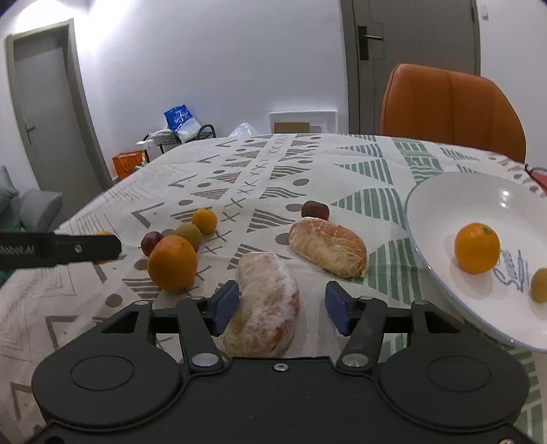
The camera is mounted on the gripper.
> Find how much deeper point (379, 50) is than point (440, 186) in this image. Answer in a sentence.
In this image, point (379, 50) is behind point (440, 186) by roughly 98.2cm.
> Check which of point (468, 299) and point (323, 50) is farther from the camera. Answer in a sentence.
Out of point (468, 299) and point (323, 50), the one further from the camera is point (323, 50).
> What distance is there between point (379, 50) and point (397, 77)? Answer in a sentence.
The estimated distance from point (397, 77) to point (379, 50) is 97.0cm.
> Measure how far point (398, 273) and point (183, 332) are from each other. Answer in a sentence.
As the crow flies, point (398, 273) to point (183, 332) is 15.5cm.
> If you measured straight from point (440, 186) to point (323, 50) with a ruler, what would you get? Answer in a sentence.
A string stretched from point (440, 186) to point (323, 50) would measure 152.2cm.
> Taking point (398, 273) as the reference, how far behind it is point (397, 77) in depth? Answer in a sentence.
The extra depth of point (397, 77) over point (398, 273) is 37.1cm.
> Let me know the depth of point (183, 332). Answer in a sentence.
The camera is separated from point (183, 332) by 6.8cm.
